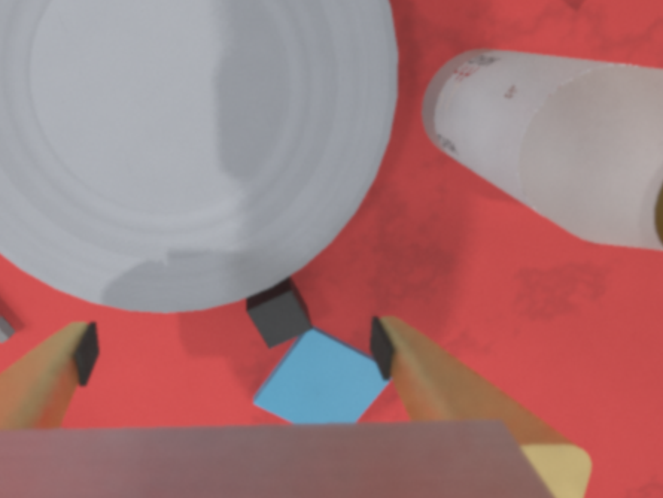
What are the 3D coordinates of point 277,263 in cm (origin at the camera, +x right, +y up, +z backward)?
(-2.3, -0.6, -21.5)

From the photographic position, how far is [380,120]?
19.7 centimetres

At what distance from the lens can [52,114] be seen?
0.630 ft

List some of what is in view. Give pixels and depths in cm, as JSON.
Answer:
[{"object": "block", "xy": [279, 313], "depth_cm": 22.5}, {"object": "bottle", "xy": [657, 166], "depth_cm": 11.8}, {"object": "tile", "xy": [321, 382], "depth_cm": 26.4}, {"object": "plate", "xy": [148, 73], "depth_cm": 19.3}]

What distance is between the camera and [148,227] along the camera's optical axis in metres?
0.214

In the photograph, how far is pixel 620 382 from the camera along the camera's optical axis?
29.9 centimetres

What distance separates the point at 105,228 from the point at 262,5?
0.109 meters

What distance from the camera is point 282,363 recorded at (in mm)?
257

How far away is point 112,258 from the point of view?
8.23 inches

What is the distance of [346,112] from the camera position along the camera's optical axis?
201 millimetres

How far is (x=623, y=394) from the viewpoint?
0.992ft

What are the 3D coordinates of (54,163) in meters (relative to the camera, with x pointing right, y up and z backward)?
(-0.113, 0.035, -0.198)
